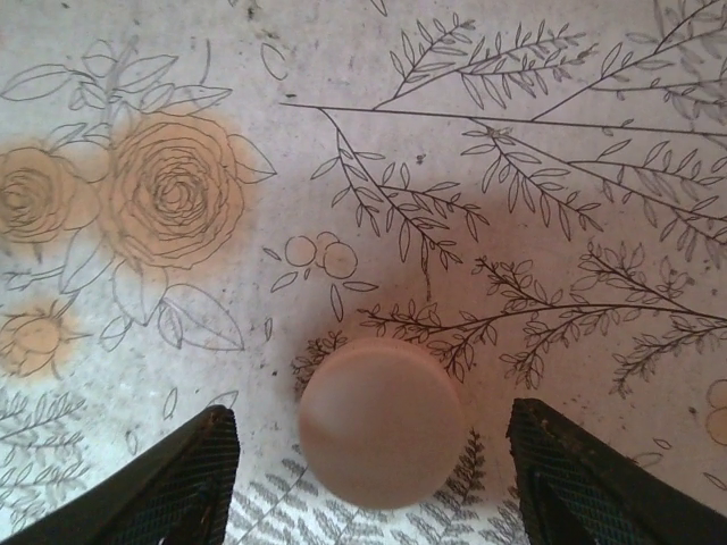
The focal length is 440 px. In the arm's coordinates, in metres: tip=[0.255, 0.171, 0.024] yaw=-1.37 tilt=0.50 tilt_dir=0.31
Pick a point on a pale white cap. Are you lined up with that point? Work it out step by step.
Pale white cap: at (381, 422)
Where the gripper would land: (374, 424)
Gap right in the picture: about 0.002 m
Gap up in the picture: about 0.001 m
Picture right, in the arm's axes = (cos(yaw), sin(yaw)) = (cos(-1.37), sin(-1.37)) = (0.199, -0.980)
Picture up, in the arm's axes = (-sin(yaw), cos(yaw)) = (0.980, 0.199)
Move = gap right * picture right + gap up * picture up = 0.002 * (0.199, -0.980) + 0.001 * (0.980, 0.199) = (0.001, -0.002) m
Goal = tip + move = (0.255, 0.171) + (0.001, -0.002) = (0.256, 0.169) m
Distance to move = sqrt(0.001^2 + (-0.002)^2) = 0.002 m
Lined up (within 0.02 m)? 0.002 < 0.02, so yes
